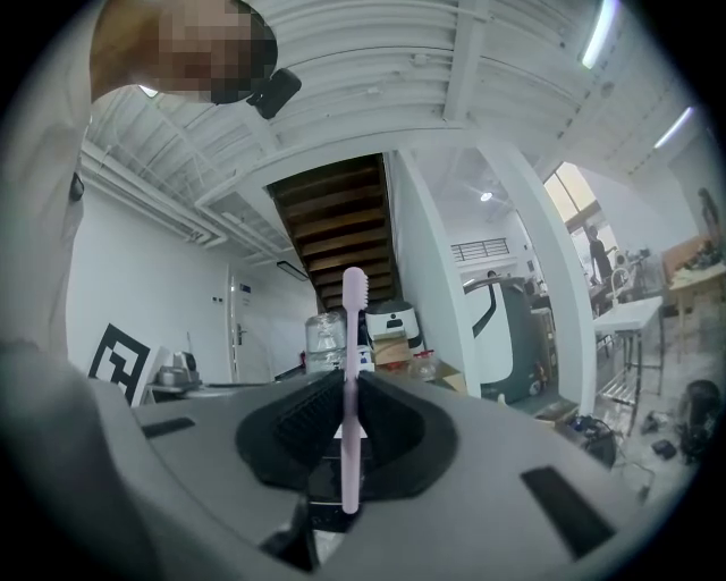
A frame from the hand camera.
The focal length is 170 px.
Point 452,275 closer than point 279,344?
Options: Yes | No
Yes
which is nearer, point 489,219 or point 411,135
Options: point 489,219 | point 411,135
point 411,135
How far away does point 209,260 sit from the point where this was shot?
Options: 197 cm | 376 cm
197 cm
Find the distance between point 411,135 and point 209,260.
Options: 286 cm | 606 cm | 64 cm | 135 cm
286 cm
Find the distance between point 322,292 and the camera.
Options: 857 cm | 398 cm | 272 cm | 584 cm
272 cm
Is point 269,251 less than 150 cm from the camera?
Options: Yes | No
No
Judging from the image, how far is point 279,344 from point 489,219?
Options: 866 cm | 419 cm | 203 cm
866 cm
